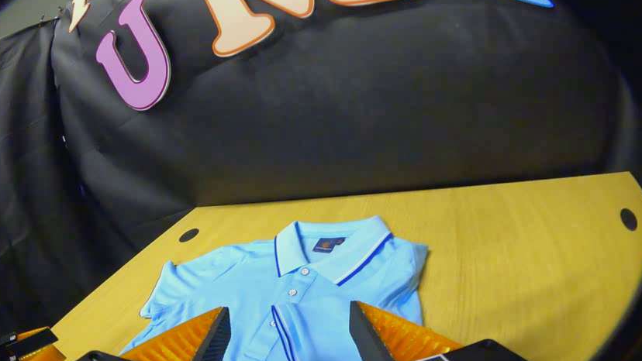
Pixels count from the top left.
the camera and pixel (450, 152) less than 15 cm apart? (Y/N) N
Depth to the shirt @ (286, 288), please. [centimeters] Approx. 27.1 cm
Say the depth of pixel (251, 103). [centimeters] Approx. 39.2 cm
